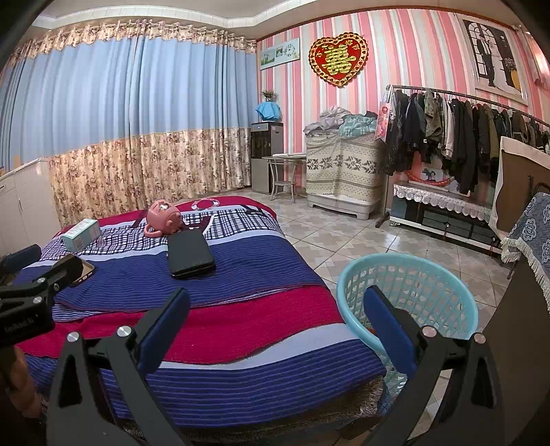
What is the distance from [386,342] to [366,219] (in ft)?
6.802

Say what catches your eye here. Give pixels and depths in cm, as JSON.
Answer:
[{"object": "light blue basket", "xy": [443, 274], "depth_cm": 30.0}]

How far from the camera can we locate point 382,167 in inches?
72.09

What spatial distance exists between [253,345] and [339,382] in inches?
3.95

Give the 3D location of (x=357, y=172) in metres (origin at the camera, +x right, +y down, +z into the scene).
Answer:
(0.767, -0.503, 1.850)

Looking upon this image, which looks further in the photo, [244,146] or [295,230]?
[244,146]

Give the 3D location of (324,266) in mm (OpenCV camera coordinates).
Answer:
(292, 248, 1236)

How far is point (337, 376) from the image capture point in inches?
6.40

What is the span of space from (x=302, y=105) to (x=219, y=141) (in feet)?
4.060

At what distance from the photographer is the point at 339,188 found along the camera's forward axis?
2023 mm

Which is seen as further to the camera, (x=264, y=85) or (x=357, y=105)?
(x=264, y=85)

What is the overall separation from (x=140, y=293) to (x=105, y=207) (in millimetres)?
2362

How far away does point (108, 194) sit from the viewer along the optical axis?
183.2 cm

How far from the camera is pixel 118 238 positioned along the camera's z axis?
0.419 m

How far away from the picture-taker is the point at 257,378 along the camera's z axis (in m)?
0.167

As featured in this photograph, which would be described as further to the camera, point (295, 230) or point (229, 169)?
point (229, 169)

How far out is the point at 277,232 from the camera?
18.88 inches

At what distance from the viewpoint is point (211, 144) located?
2.653 metres
